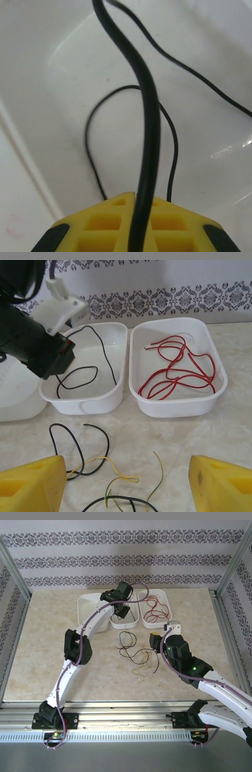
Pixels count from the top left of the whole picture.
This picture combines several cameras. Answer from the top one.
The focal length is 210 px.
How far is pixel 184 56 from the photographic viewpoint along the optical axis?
171 mm

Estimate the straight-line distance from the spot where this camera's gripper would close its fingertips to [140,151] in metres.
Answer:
0.09

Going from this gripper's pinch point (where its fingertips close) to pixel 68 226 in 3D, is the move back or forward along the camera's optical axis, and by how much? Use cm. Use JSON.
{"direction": "back", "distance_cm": 3.0}

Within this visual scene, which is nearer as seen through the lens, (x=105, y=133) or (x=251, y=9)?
(x=251, y=9)

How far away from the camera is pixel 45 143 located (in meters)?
0.16

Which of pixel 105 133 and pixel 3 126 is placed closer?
pixel 3 126

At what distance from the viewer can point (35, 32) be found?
0.18 metres

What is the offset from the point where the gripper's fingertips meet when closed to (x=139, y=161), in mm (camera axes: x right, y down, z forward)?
(7, -4, 85)

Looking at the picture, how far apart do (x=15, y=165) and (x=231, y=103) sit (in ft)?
0.70

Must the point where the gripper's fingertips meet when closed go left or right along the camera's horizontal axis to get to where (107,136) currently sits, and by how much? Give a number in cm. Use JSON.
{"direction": "left", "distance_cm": 2.1}

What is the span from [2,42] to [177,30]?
14.1cm

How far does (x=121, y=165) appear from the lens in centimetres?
18.2

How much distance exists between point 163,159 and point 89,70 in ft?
0.35

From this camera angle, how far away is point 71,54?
202 millimetres

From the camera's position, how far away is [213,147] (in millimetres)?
162

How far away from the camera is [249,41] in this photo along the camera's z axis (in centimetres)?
12.2

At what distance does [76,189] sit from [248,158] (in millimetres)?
132

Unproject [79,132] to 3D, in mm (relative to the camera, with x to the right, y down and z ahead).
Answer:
(-43, 7, 193)

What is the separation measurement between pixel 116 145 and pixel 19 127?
7.8 centimetres

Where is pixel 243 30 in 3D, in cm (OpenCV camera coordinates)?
(7.1, -5.7, 12.0)

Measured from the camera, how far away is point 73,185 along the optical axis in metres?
0.15

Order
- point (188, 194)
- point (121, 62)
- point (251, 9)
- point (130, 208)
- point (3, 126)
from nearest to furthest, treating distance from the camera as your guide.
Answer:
point (130, 208) < point (251, 9) < point (3, 126) < point (188, 194) < point (121, 62)

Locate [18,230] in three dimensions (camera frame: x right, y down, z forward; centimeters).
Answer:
(-11.1, 10.7, 21.4)

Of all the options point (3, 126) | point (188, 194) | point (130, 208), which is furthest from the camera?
point (188, 194)

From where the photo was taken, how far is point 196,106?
0.17 meters

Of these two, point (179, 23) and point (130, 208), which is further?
point (179, 23)
